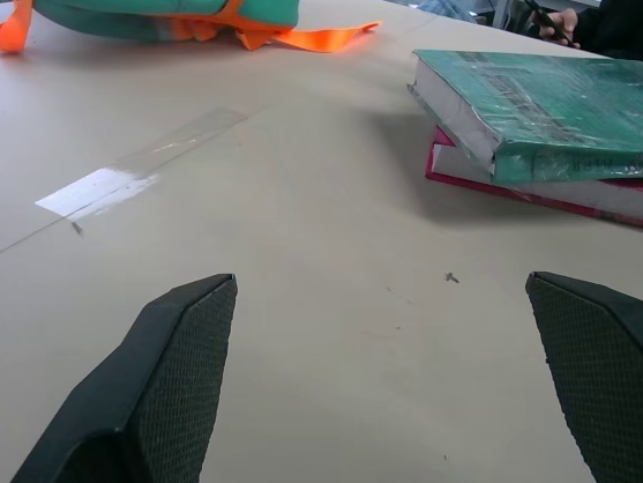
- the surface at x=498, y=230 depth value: 260 millimetres
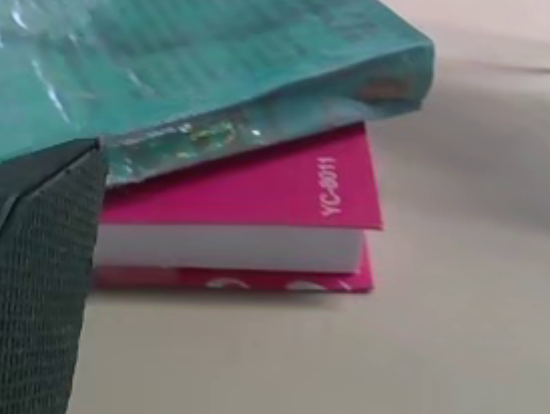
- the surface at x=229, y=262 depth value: 241 millimetres
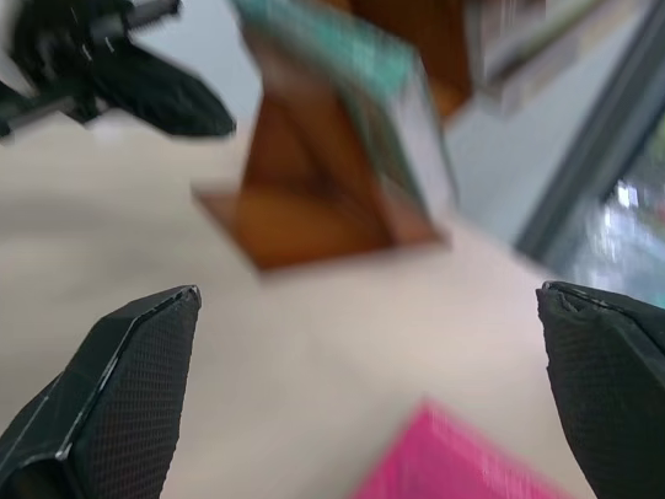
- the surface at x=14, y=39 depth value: 232 millimetres
